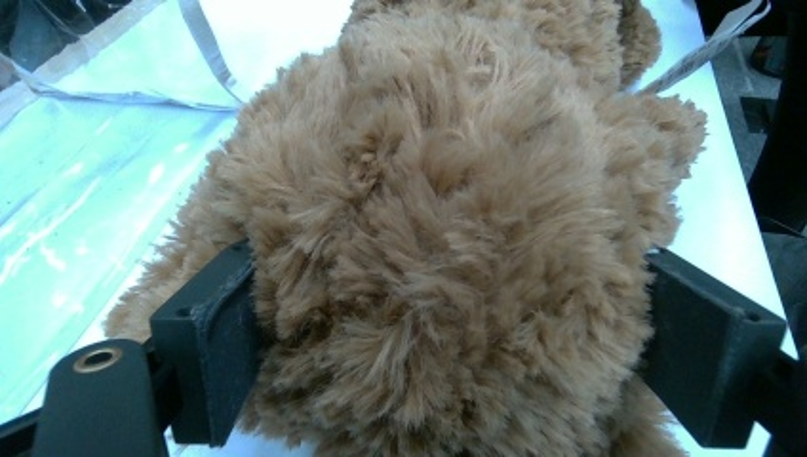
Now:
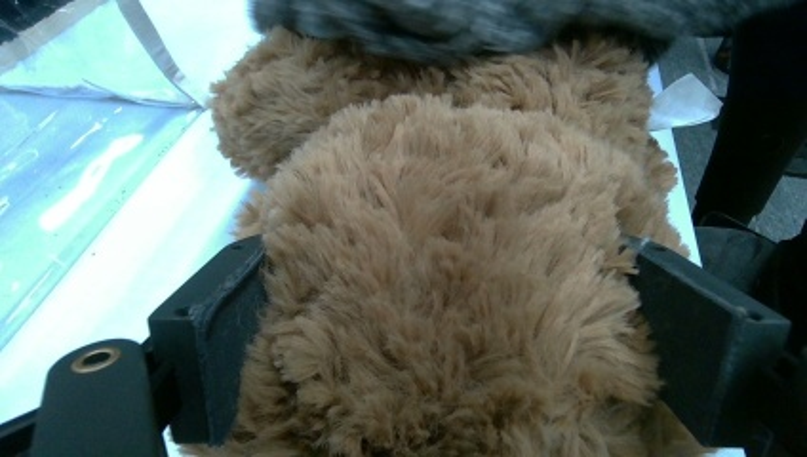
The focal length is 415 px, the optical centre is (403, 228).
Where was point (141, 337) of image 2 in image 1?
hidden
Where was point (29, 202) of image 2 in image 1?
[92, 204]
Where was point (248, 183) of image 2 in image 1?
hidden
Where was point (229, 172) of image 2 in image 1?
hidden
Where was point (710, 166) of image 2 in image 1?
[763, 171]
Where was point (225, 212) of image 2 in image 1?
hidden
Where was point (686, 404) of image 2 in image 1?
on the gripper
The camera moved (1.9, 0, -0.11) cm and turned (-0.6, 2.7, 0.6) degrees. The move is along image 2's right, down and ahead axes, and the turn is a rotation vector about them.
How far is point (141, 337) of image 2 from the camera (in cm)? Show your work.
Match in image 1: hidden, so can't triangulate
Estimated depth: about 19.0 cm
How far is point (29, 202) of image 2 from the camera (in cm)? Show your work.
Match in image 1: (92, 204)
Lens distortion: small
With the camera's turn undone = (92, 204) rotated by (0.6, -2.7, -0.6) degrees = (60, 202)
Parallax in x = 60 - 29 = 31 px
Pixels from centre = 60 - 403 = -343 px
Depth = (focal length * move right - pixels from centre * move ahead) / parallax = (415 * 1.9 - (-343) * (-0.11)) / 31 = (788.5 - 37.73) / 31 = 750.77 / 31 = 24.2 cm
